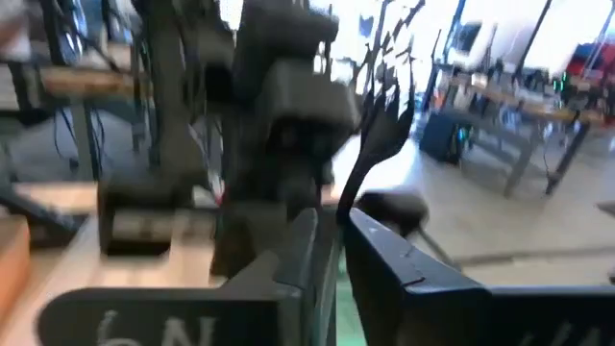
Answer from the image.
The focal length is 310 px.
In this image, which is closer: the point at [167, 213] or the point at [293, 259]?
point at [293, 259]
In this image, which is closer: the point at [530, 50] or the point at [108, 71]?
point at [108, 71]
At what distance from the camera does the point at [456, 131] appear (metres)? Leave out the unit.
3.31
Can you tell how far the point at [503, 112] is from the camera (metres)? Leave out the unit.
3.42
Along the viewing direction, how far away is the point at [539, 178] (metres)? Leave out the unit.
3.25
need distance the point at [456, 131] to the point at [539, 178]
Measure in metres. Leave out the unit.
0.98
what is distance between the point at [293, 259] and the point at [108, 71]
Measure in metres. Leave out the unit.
1.58
